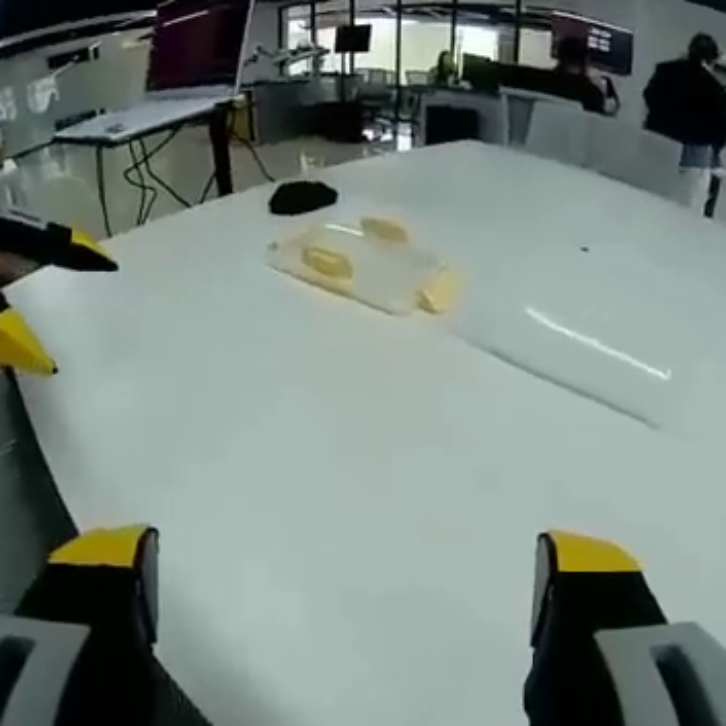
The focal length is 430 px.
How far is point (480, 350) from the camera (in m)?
0.33
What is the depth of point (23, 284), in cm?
43.5
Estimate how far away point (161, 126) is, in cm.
57.7
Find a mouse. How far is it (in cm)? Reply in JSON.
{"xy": [301, 198], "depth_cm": 58.2}
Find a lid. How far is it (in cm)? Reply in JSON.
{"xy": [566, 356], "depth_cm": 31.7}
